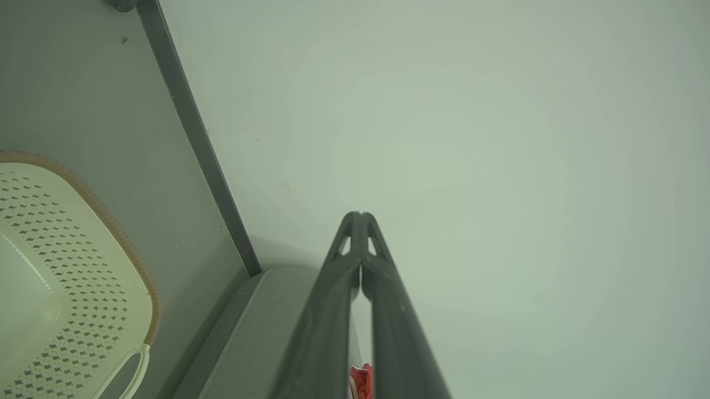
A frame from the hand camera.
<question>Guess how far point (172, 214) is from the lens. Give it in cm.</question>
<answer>57.8 cm</answer>
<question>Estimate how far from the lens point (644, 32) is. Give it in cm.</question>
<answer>41.6 cm</answer>
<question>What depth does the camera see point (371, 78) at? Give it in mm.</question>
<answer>517 mm</answer>
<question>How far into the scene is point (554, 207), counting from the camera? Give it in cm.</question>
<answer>60.8 cm</answer>
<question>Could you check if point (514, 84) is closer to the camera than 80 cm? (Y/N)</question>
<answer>Y</answer>
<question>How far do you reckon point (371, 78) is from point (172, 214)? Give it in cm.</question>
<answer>52.0 cm</answer>
